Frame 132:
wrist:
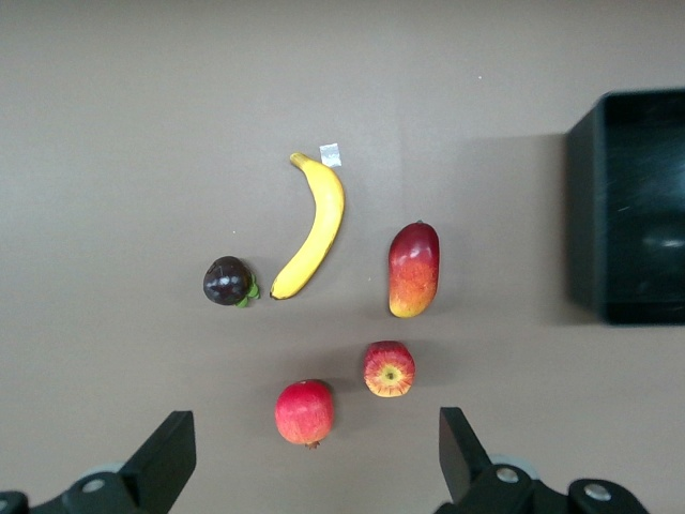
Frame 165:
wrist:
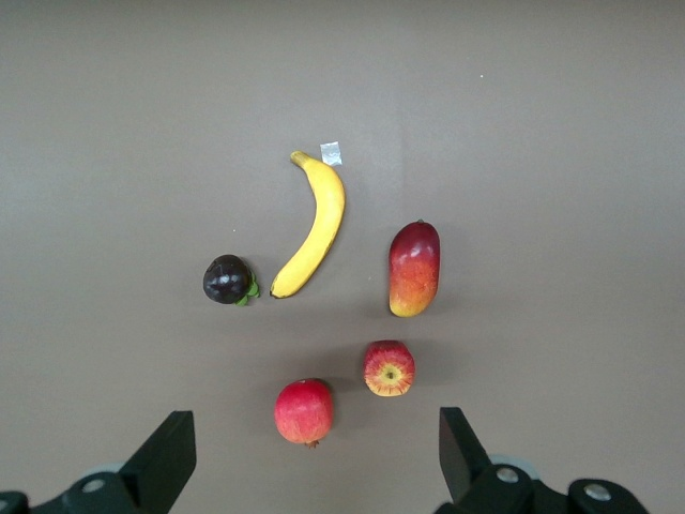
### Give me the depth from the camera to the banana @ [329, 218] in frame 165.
0.517 meters.

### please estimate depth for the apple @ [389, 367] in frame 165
0.507 meters.

